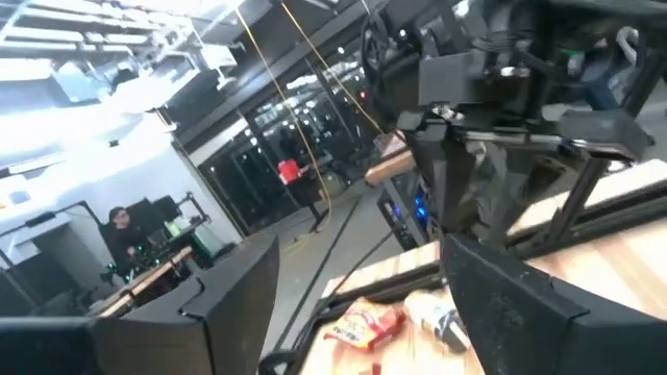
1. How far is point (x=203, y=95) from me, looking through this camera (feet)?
approx. 16.6ft
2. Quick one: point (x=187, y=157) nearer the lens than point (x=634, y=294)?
no
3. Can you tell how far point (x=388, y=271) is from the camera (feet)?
approx. 2.7ft
